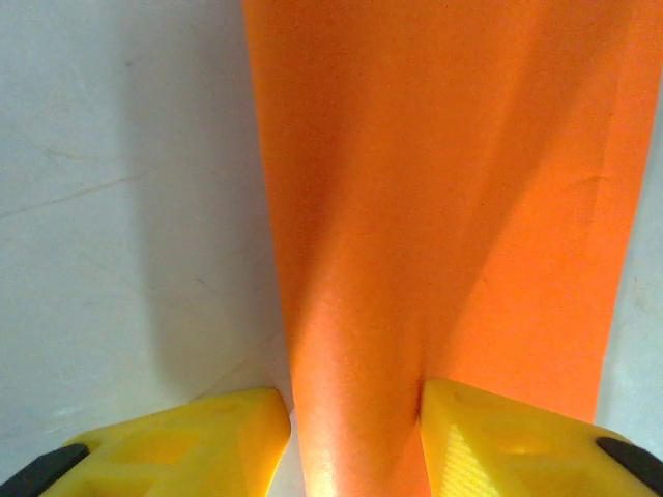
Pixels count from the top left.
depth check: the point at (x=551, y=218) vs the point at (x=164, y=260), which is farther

point at (x=551, y=218)

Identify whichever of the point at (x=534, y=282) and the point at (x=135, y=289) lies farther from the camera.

point at (x=534, y=282)

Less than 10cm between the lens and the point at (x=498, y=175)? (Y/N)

Y

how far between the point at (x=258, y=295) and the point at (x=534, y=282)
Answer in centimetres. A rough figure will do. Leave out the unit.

7

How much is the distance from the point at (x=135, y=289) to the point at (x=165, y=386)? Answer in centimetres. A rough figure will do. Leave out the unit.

2

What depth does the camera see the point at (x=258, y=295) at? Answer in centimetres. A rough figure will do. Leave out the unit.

8

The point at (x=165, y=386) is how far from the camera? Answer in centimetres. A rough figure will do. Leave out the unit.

8

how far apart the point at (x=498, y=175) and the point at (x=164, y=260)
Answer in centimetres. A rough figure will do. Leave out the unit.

7

